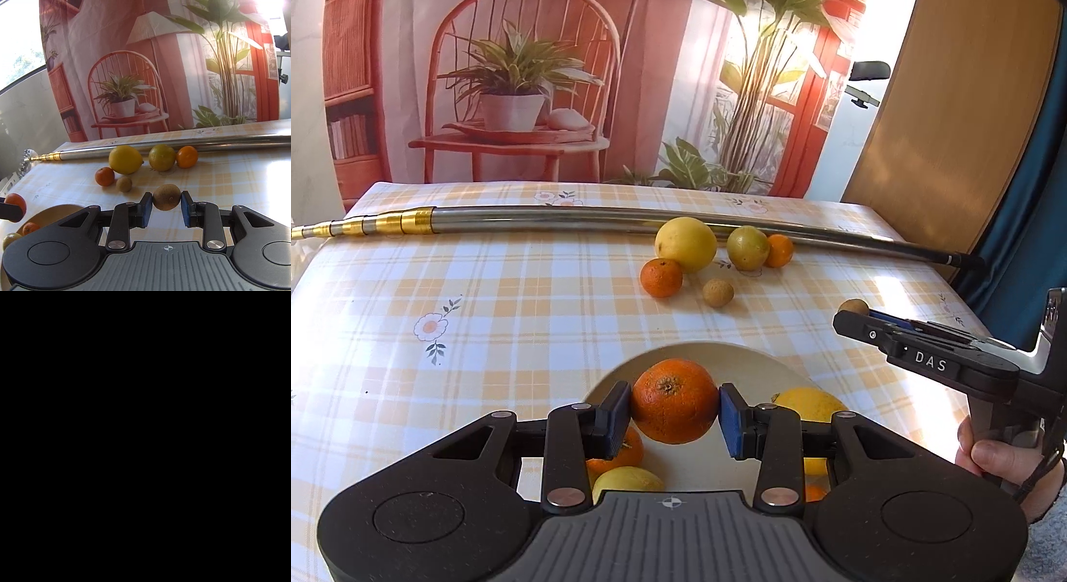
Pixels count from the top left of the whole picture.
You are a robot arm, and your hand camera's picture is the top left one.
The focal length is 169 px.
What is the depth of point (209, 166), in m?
0.284
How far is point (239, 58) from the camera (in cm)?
52.8
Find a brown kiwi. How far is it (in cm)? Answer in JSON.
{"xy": [167, 197], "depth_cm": 14.1}
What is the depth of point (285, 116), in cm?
60.0
